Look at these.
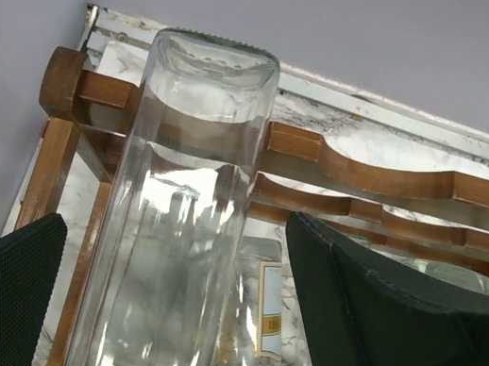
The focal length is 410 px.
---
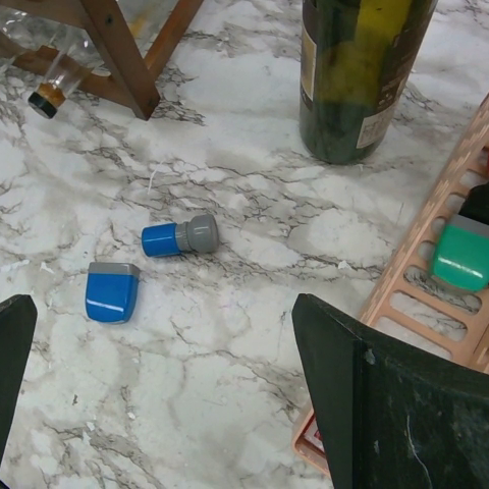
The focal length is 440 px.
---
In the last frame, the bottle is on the right.
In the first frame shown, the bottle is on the left.
